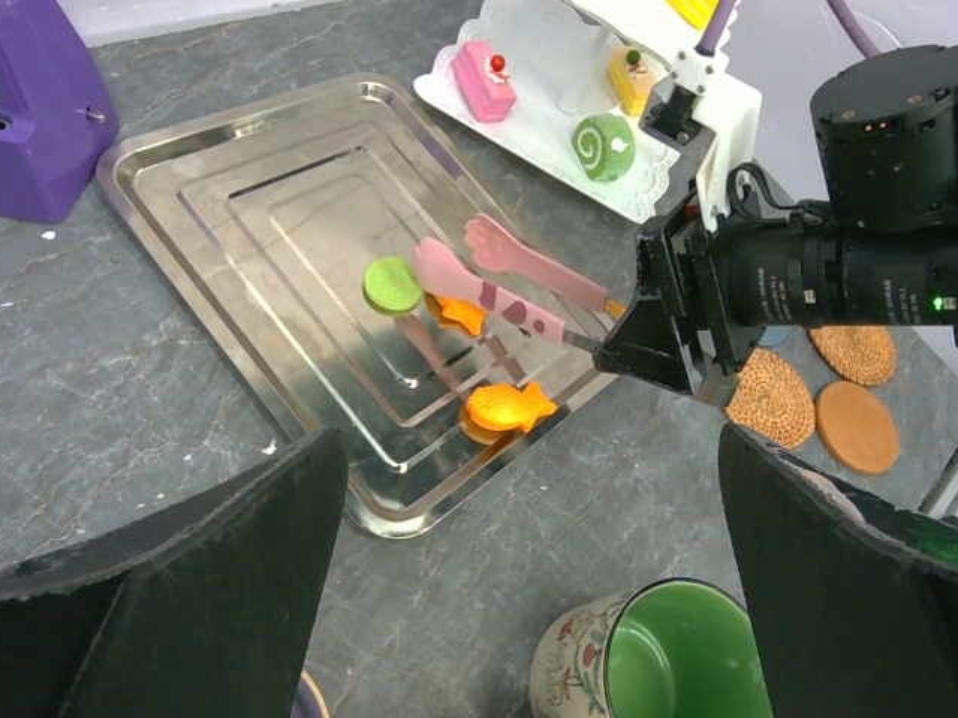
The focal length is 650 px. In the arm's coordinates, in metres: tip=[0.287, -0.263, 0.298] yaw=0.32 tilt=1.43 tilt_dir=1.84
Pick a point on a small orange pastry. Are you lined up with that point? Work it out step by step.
Small orange pastry: pixel (503, 407)
Spot straight below the gripper: (377, 627)
Error right in the image ~ 0.066 m
Error up in the image ~ 0.143 m
Image right, in the arm's axes = (cos(yaw), sin(yaw)) = (cos(0.32), sin(0.32)) = (0.949, 0.315)
Image up, in the arm's axes = (-sin(yaw), cos(yaw)) = (-0.315, 0.949)
Move = error right * image right + error up * image up = 0.066 * (0.949, 0.315) + 0.143 * (-0.315, 0.949) = (0.018, 0.156) m
Goal = tip + move = (0.287, -0.263) + (0.018, 0.156) = (0.305, -0.107) m
Distance to move = sqrt(0.018**2 + 0.156**2) = 0.157 m
Lined up (within 0.02 m)? 0.157 >= 0.02, so no
